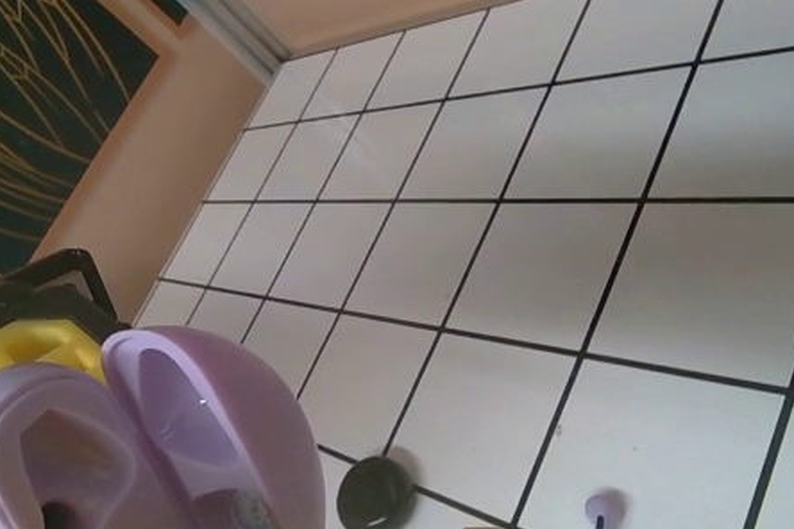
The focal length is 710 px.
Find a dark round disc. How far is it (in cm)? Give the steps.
Pixel: (378, 488)
Endpoints: (346, 528), (402, 471)
Span in pixels = sqrt((402 - 346)**2 + (528 - 471)**2) = 80 px
Physical span ~ 4.7 cm
Depth = focal length * physical span / span in pixels = 710 * 4.7 / 80 = 41.7 cm
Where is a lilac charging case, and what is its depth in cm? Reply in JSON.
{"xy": [59, 461], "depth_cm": 9.3}
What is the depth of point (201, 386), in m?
0.088
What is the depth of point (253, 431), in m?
0.089
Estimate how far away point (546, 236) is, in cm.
43.9
